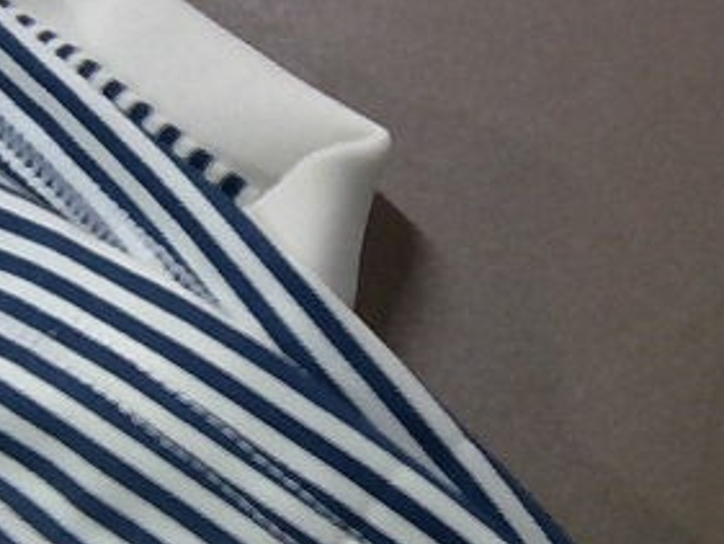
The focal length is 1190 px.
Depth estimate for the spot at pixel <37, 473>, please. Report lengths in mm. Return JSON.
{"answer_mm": 174}
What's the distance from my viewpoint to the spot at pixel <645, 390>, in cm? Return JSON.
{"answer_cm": 18.4}
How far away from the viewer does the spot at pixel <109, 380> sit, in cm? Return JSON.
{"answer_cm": 17.6}
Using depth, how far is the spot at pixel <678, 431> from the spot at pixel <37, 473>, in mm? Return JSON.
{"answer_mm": 97}
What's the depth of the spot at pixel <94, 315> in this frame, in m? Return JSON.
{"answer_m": 0.183}
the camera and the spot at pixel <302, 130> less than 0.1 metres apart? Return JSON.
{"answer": false}
